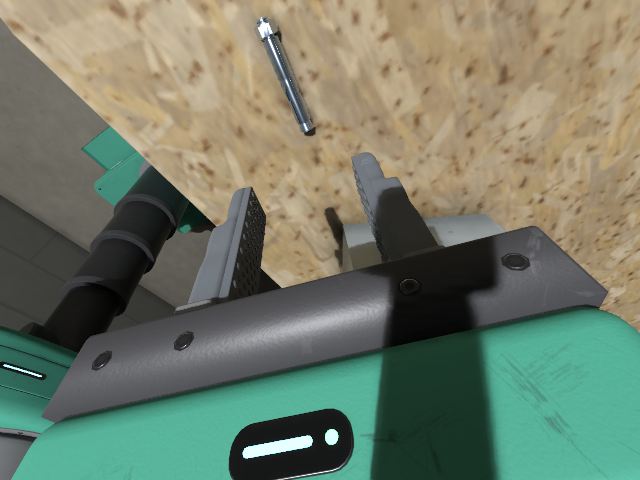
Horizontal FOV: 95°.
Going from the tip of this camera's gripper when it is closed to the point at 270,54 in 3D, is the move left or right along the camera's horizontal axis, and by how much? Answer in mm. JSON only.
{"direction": "left", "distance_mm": 31}

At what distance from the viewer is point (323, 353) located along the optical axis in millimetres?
54

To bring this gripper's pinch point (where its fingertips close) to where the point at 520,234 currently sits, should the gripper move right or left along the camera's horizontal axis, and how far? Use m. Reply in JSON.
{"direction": "right", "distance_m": 0.049}

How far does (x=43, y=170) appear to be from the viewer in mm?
1206

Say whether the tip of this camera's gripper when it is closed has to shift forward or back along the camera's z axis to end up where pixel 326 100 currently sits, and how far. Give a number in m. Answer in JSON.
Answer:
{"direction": "forward", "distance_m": 0.110}

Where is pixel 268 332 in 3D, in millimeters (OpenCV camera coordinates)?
(-11, 19, 61)

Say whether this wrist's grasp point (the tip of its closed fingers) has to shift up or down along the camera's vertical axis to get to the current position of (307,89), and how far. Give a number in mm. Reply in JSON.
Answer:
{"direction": "up", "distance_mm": 103}

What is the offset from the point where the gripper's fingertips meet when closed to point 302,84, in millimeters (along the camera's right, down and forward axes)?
(-8, -106, 100)

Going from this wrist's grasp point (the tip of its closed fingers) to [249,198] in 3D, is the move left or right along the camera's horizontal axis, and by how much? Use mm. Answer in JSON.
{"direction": "left", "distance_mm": 26}

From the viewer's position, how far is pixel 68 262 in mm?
1382

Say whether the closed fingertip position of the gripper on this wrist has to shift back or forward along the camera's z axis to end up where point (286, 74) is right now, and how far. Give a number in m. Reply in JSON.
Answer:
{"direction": "forward", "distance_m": 0.084}

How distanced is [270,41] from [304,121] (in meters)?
0.063

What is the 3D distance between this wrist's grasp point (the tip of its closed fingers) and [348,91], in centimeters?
15.1

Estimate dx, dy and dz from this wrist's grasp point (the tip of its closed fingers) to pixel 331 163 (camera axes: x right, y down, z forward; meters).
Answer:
(0.019, -0.051, 0.148)

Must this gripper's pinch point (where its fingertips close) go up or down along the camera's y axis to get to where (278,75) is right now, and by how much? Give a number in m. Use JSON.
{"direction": "up", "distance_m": 0.105}

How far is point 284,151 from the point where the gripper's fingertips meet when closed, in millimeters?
152

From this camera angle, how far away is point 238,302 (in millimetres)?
70

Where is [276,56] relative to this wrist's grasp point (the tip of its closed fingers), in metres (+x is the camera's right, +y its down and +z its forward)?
(-0.026, -0.114, 0.075)
